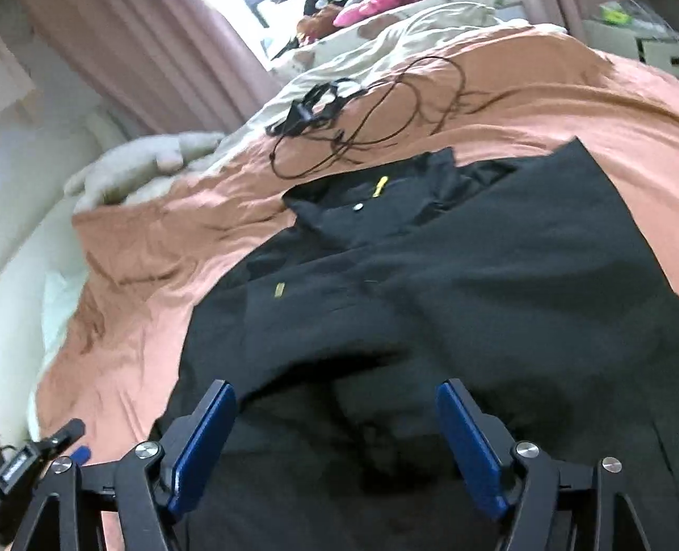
[request] Depth of the spot at (132, 253) minus depth of the spot at (197, 424)? Answer in a sentence.
[reply] The depth gap between the spot at (197, 424) and the farther spot at (132, 253) is 63 centimetres.
[request] I'd like the distance from the camera to the spot at (591, 457). Answer in a sentence.
[reply] From the viewpoint of this photo, the spot at (591, 457) is 12 centimetres away.
[request] How far into the scene is the spot at (538, 395), counting from the camera? Answer in a sentence.
[reply] The spot at (538, 395) is at a depth of 17 centimetres.
[request] Give the 3D distance separating the spot at (293, 104) and the spot at (538, 395). Answer in a sentence.
[reply] The real-world distance between the spot at (293, 104) and the spot at (538, 395) is approximately 68 centimetres.
[request] I'd like the distance from the camera to the spot at (324, 92). Answer in a sentence.
[reply] The range from the camera to the spot at (324, 92) is 58 centimetres.
[request] From this vantage point, how far off is the spot at (293, 104)? Answer in a sentence.
[reply] The spot at (293, 104) has a depth from the camera of 63 centimetres.
